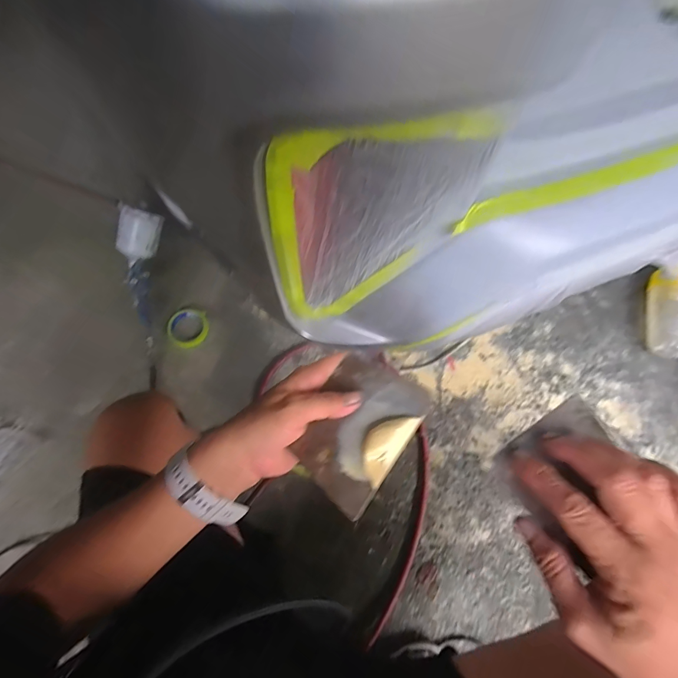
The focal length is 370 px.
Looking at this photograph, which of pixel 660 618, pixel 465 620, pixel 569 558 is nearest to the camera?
pixel 660 618

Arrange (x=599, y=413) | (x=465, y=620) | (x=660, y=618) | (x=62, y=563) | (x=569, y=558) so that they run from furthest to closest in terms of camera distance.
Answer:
(x=599, y=413) > (x=465, y=620) > (x=62, y=563) > (x=569, y=558) > (x=660, y=618)

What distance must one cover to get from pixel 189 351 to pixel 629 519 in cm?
86.4

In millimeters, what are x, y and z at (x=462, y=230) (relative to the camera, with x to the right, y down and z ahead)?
(94, -83, 277)

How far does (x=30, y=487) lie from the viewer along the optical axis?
30.27 inches

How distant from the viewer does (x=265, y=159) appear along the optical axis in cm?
18.8

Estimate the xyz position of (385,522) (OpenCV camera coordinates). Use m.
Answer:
(0.095, 0.373, 0.751)

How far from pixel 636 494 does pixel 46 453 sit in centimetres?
98.3

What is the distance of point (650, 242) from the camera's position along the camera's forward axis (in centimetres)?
33.3

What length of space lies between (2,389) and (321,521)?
0.790 m

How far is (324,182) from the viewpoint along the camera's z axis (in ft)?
0.700

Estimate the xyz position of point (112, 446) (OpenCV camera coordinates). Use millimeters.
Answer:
(-307, 144, 502)

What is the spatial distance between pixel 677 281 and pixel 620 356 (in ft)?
0.791

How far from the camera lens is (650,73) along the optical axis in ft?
0.876

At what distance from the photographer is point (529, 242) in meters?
0.281

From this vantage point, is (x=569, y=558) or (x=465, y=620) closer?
(x=569, y=558)

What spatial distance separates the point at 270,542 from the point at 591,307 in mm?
968

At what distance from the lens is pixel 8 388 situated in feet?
2.821

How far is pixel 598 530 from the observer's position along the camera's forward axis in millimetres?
223

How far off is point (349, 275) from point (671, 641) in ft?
0.991

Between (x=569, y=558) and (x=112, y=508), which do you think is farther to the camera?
(x=112, y=508)

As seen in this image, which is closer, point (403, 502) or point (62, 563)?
point (62, 563)

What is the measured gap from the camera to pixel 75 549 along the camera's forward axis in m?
0.292
